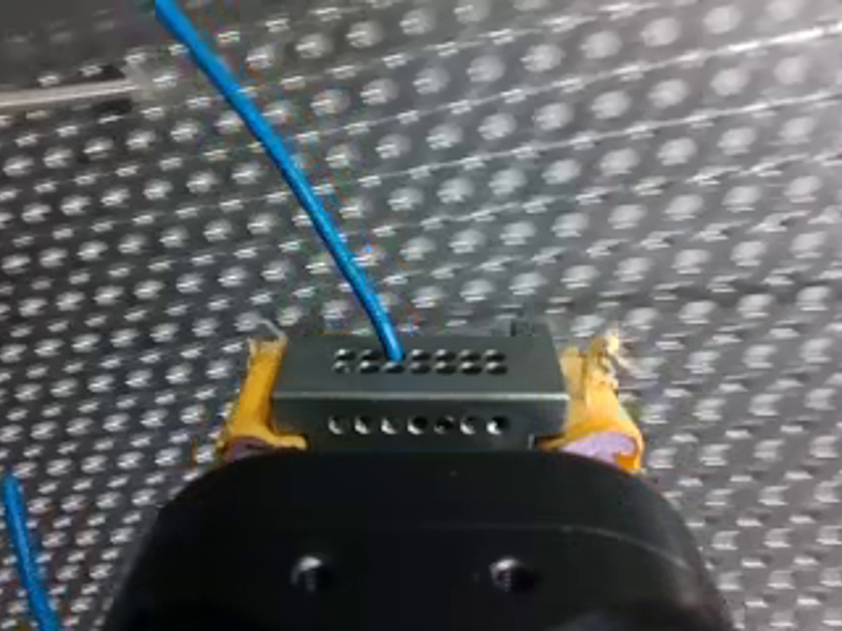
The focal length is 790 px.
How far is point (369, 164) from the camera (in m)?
0.302
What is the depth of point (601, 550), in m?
0.075
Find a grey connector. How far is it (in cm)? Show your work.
Position in the image: (414, 377)
Edge pixels: (272, 396), (564, 386)
Size in the image = √((564 − 272)² + (396 − 386)²) = 292 px
True size ≈ 4.3 cm
Distance from the camera = focal length × true size ÷ size in the image = 790 × 4.3 ÷ 292 = 11.6 cm
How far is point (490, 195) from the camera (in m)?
0.297
